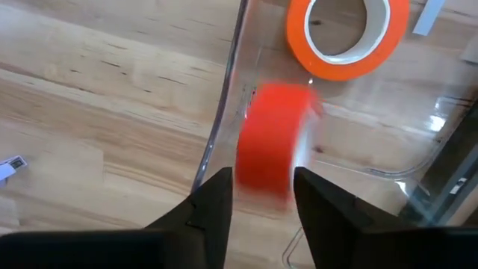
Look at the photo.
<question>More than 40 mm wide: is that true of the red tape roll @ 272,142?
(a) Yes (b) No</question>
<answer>b</answer>
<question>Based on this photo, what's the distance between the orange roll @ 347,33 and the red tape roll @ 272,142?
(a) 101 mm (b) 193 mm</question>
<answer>a</answer>
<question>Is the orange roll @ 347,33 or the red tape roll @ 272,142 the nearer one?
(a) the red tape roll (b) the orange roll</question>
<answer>a</answer>
